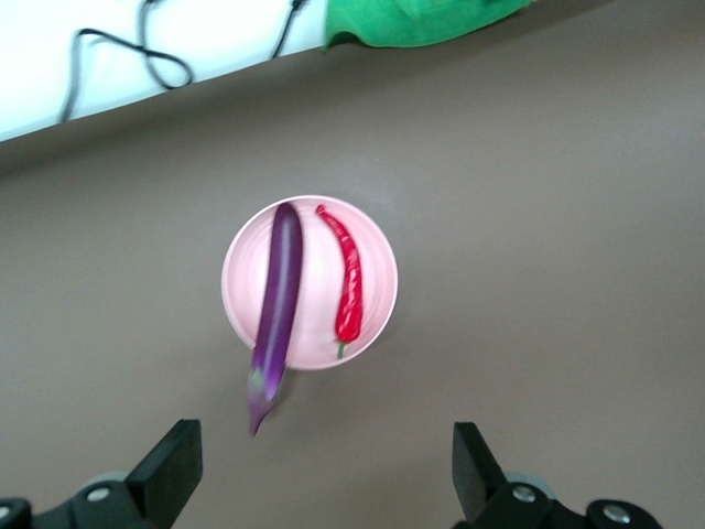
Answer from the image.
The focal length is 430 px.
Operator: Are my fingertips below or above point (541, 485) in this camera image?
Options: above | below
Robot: above
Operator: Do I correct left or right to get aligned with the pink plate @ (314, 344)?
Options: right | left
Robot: left
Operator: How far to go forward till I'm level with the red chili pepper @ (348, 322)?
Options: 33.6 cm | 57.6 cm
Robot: 33.6 cm
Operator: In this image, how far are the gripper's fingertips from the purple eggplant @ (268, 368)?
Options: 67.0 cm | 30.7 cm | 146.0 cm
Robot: 30.7 cm
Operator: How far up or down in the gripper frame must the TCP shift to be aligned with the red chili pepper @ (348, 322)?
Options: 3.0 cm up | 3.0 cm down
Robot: 3.0 cm down
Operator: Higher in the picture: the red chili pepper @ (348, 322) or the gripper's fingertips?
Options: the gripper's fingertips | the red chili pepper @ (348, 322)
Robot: the red chili pepper @ (348, 322)
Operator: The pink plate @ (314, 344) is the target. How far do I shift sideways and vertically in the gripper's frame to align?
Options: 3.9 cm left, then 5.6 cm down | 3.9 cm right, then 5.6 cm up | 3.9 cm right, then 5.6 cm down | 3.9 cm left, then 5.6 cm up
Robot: 3.9 cm left, then 5.6 cm down
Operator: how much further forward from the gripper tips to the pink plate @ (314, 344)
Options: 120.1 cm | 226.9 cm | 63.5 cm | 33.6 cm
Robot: 33.6 cm
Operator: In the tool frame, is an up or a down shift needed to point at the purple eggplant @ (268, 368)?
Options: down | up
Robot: down
